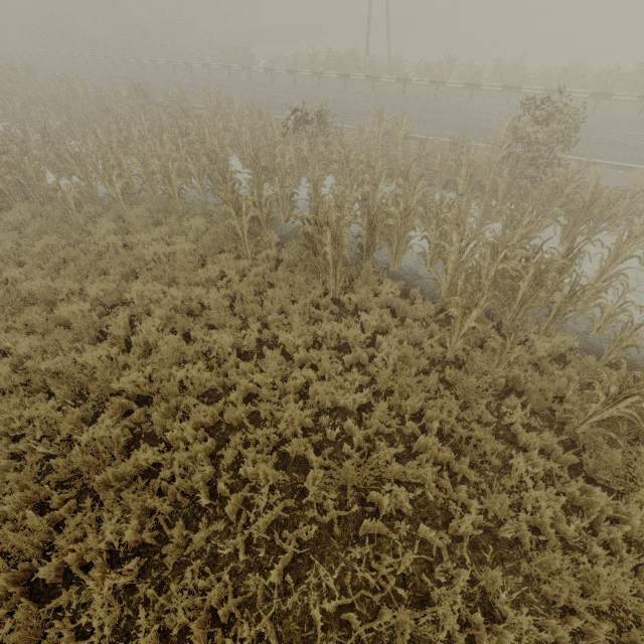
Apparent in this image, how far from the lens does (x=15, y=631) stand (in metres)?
3.30

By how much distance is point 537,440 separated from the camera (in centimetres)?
467

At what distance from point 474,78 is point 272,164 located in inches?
731

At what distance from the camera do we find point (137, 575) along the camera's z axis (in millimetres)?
3902

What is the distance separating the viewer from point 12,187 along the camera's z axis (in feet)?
32.4

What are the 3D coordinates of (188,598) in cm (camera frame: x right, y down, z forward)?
(-155, 321, 374)

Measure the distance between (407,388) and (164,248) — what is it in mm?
6896

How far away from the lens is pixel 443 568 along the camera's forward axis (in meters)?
3.89

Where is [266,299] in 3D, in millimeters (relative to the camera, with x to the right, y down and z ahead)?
(-1275, -517, 7352)

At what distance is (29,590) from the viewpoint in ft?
12.5

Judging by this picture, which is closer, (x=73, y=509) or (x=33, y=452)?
(x=73, y=509)

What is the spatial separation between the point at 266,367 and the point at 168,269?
3649 millimetres

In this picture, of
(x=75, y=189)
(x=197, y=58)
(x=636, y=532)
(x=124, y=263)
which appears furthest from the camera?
(x=197, y=58)

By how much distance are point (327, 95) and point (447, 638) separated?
76.6 ft

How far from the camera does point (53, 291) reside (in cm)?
716

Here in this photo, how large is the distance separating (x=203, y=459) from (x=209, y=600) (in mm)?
1580

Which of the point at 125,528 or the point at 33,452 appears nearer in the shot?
the point at 125,528

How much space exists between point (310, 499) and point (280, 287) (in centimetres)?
446

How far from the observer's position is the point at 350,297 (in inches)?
265

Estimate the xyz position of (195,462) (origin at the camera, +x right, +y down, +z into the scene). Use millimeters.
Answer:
(-1765, 1962, 4500)

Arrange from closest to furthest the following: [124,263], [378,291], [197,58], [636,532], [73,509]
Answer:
[636,532], [73,509], [378,291], [124,263], [197,58]

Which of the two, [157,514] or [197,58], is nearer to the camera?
[157,514]

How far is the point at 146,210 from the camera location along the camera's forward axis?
9.96m
